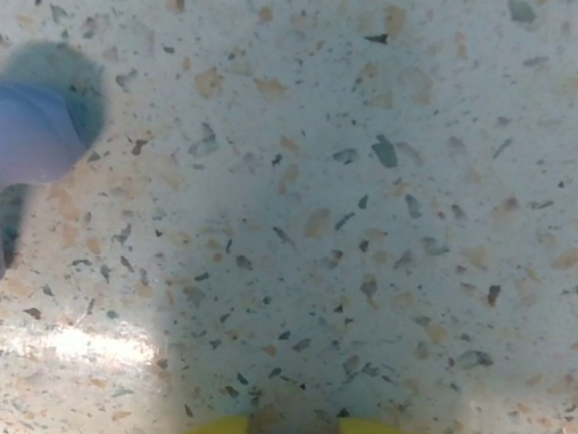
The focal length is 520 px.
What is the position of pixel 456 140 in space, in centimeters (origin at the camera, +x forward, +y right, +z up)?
(7.8, 2.5, 1.1)

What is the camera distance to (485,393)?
0.288 ft

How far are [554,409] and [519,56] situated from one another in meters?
0.059

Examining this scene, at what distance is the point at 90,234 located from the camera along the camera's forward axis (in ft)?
0.271

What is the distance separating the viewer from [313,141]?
79mm

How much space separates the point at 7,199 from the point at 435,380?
76 mm

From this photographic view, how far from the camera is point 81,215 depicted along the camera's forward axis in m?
0.082

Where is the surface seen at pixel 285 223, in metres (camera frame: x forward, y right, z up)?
(0.082, -0.001, -0.001)

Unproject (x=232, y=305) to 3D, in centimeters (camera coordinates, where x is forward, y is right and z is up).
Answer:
(8.5, -0.9, -1.5)

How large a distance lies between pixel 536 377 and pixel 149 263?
0.223 feet

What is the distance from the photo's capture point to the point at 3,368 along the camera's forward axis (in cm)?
8.9

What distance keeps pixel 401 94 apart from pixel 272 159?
2.1 cm

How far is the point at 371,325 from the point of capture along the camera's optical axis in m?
0.085

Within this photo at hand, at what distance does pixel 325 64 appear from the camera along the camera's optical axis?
0.249ft

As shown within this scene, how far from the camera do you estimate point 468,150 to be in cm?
7.8

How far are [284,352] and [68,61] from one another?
0.056m

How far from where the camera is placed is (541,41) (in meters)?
0.075

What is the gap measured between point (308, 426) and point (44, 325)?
4.9cm
